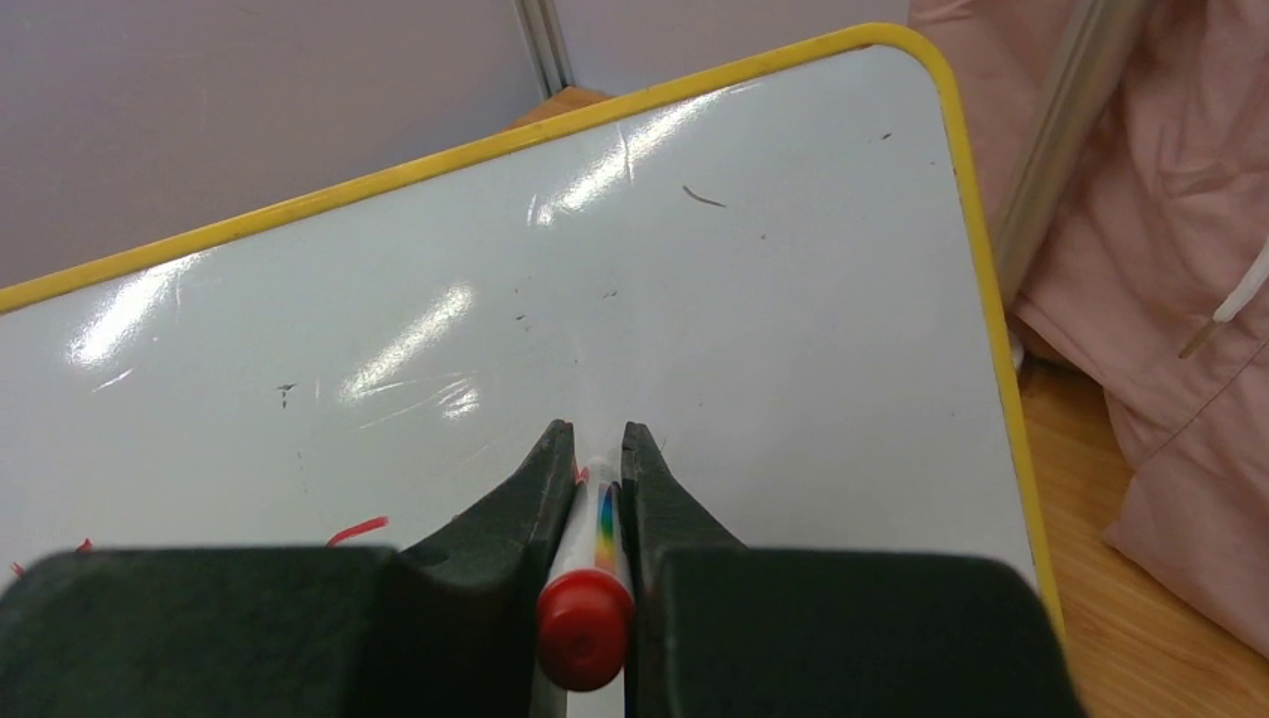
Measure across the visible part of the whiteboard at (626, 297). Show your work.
Actual size ≈ 26.6 cm
Endpoints: (89, 286), (999, 306)
Size in the image = sqrt((999 - 89)^2 + (306 - 286)^2) = 910 px
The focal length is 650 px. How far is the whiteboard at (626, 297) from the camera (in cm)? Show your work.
Distance = focal length * actual size / size in the image = 650 * 26.6 / 910 = 19.0 cm
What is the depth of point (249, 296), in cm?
18.1
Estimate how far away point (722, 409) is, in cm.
19.7
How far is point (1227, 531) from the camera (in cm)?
24.6
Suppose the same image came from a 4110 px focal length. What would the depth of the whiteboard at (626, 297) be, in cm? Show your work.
Distance = focal length * actual size / size in the image = 4110 * 26.6 / 910 = 120.1 cm
